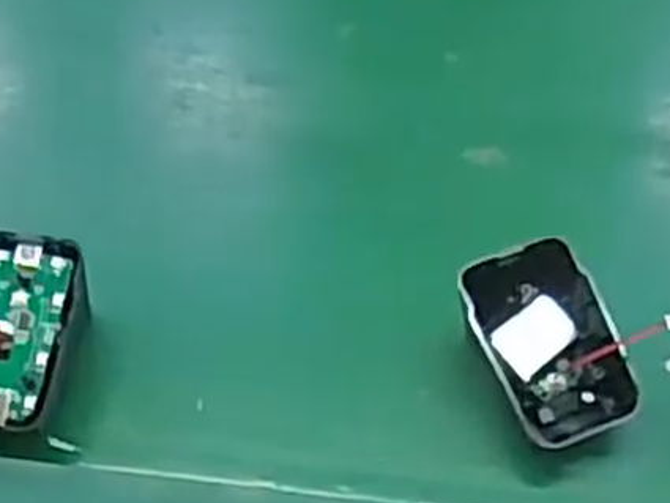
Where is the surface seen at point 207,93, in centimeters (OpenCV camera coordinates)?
(-5.7, -7.0, 51.0)

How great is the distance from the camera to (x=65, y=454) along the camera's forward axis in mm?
389

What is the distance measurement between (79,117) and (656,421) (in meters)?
0.274

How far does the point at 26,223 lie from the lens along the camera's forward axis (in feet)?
1.495

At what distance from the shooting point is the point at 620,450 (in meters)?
0.388

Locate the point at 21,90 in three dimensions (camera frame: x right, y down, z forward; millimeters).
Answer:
(-139, -71, 505)

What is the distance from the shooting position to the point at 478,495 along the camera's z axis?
0.377m

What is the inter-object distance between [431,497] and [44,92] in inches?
10.09

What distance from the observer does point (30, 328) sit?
0.392m

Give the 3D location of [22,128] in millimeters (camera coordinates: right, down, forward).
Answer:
(-134, -52, 487)

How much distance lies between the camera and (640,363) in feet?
1.323

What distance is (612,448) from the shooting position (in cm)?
38.8

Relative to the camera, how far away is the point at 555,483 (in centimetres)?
38.3

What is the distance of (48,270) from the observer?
39.8cm
